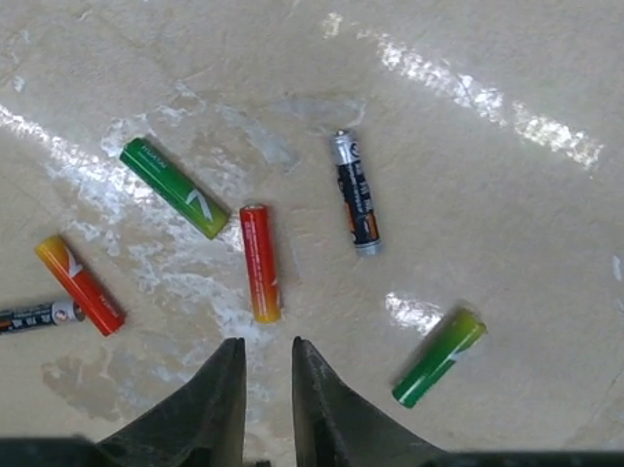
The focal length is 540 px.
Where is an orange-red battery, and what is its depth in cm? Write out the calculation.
Pixel: (254, 215)
Edge pixels: (252, 204), (269, 323)
Apparent size = √((269 − 252)² + (323 − 204)²) = 120 px
Actual size ≈ 4.4 cm
Distance from the camera = focal length × actual size ÷ apparent size = 540 × 4.4 ÷ 120 = 19.8 cm
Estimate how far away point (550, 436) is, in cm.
21.6
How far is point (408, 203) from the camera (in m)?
0.19
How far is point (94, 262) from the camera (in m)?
0.21
